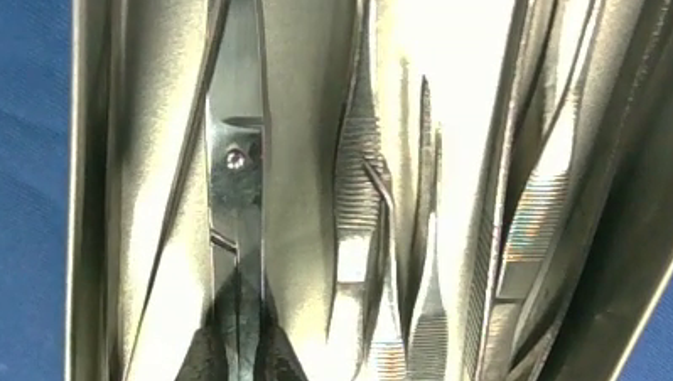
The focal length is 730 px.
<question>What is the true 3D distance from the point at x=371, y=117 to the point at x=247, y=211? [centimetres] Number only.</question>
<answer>2.8</answer>
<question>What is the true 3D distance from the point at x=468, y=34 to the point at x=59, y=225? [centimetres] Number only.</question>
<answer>7.8</answer>
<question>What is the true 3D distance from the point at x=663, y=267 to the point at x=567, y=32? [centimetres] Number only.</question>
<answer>4.5</answer>
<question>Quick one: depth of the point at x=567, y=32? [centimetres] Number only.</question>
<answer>12.1</answer>
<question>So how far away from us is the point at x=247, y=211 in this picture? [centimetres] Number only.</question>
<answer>13.4</answer>
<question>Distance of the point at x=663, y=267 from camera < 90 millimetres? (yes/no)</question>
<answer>no</answer>
